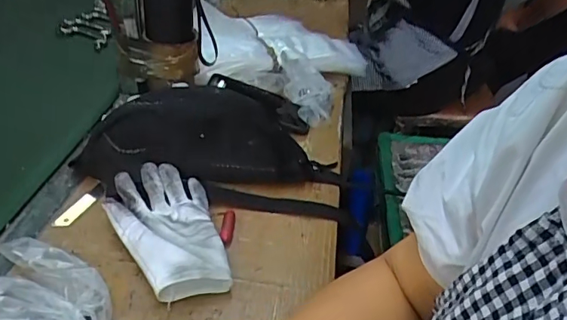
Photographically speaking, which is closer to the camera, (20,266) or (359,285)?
(359,285)

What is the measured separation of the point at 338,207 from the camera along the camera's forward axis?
603 mm

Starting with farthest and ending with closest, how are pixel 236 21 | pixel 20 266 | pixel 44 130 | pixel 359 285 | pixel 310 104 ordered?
pixel 44 130
pixel 236 21
pixel 310 104
pixel 20 266
pixel 359 285

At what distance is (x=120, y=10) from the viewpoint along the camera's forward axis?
30.08 inches

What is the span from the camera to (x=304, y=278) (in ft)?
1.67

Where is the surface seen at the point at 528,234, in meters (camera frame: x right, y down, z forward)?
(0.122, 0.037, 0.247)

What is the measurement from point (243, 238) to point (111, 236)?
0.14 metres

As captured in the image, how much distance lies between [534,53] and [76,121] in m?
1.07

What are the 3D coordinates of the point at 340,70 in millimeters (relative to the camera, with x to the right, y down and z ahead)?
(98, -153, 855)

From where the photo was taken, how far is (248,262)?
0.52 metres

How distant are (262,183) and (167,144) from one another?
12.1 centimetres

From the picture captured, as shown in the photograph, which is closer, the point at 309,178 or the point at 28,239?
the point at 28,239

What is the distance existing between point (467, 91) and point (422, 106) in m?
0.12

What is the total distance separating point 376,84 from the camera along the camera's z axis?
1.11m

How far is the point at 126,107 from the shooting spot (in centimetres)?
66.4

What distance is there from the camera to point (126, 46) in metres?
0.75

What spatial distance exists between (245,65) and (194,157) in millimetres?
258

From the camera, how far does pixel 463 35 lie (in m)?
1.05

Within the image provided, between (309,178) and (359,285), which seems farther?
(309,178)

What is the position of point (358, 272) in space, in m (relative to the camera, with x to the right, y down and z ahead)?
(0.062, 0.093, 0.412)

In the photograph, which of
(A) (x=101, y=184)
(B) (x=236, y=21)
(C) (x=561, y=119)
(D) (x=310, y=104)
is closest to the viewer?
(C) (x=561, y=119)

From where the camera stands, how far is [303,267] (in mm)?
521

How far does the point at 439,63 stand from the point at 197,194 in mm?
709
